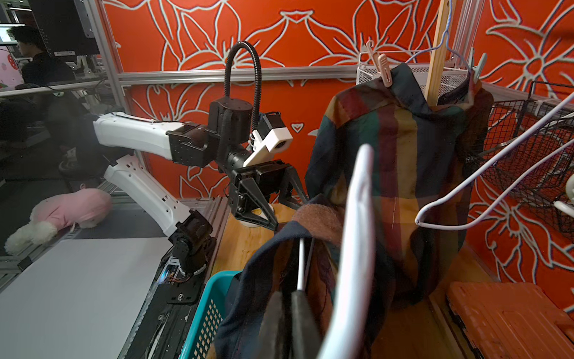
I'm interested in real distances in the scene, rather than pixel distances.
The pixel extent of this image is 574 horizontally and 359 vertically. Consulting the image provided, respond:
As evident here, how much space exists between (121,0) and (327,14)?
567 millimetres

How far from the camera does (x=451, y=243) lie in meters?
0.544

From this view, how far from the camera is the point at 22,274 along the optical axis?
0.660 m

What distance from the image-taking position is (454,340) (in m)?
0.484

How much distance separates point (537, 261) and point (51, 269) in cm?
118.8

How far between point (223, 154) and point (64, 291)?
1.825 ft

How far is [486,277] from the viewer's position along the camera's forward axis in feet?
2.011

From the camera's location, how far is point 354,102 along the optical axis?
1.382 feet

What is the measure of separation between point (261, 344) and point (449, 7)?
0.568 meters

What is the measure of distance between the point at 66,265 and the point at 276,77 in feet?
2.509

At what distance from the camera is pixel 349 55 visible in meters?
0.706

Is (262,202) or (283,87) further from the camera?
(283,87)

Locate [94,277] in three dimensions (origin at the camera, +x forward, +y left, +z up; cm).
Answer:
(64.4, 49.9, -23.4)

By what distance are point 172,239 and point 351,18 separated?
0.723 m

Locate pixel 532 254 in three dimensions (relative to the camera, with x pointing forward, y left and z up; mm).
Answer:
(541, -546, -154)

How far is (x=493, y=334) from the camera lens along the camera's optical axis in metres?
0.445

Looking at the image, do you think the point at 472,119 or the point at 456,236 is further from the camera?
the point at 456,236

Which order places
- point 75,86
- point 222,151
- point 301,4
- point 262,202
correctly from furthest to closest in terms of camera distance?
point 75,86 > point 301,4 > point 222,151 > point 262,202

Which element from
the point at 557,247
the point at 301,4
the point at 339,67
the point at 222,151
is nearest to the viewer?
the point at 222,151

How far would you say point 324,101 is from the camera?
76.7 centimetres

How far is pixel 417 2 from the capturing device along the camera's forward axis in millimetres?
644

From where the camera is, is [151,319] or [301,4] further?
[301,4]

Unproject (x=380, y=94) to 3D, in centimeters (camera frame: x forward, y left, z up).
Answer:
(42.1, -16.6, 14.1)
